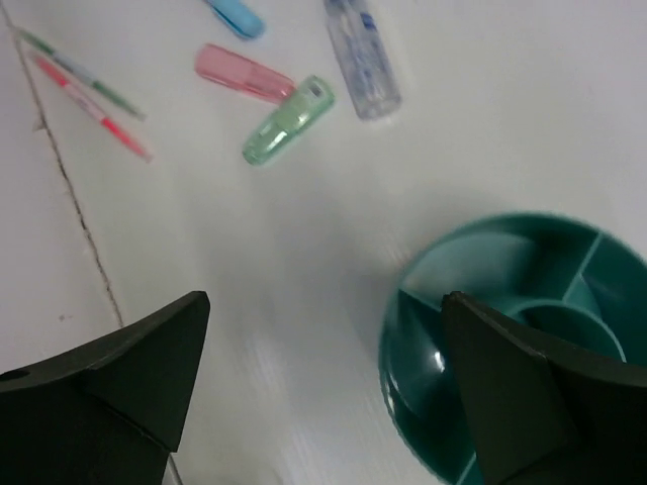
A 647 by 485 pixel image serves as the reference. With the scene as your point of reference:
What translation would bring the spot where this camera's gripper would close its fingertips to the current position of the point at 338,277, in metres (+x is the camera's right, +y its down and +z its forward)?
(0.008, 0.001, 0.151)

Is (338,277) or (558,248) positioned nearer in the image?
(558,248)

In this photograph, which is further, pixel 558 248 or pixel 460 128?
pixel 460 128

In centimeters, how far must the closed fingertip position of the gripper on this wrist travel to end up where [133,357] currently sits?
7.0

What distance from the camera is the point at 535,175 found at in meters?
0.29

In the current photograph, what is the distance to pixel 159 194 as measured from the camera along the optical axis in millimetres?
323

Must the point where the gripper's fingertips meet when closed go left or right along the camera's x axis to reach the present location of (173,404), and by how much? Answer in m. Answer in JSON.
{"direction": "left", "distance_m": 0.045}

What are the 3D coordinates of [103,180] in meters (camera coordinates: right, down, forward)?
(-0.190, -0.056, 0.330)

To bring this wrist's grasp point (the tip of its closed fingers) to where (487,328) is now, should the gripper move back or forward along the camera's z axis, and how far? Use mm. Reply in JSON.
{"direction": "back", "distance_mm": 38}

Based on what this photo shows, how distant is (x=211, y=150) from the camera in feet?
1.05

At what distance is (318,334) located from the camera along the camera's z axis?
0.978 ft

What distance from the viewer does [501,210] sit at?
290 mm

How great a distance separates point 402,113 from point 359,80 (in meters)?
0.04

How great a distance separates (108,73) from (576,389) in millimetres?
397

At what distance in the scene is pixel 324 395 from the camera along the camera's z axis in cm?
29.4

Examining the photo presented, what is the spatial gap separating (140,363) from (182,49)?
1.036ft

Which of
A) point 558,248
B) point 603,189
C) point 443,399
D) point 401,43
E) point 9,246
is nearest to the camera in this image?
point 558,248

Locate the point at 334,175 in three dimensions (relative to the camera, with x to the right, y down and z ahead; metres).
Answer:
(0.002, -0.056, 0.307)

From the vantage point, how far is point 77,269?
323mm

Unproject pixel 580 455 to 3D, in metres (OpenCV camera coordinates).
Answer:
(0.045, 0.037, 0.071)

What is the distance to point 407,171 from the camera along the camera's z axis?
0.30m

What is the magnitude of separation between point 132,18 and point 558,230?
37.2cm

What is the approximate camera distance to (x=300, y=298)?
0.992 ft

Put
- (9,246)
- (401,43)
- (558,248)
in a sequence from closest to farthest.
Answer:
1. (558,248)
2. (401,43)
3. (9,246)

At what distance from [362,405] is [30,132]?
358 millimetres

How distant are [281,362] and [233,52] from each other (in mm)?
254
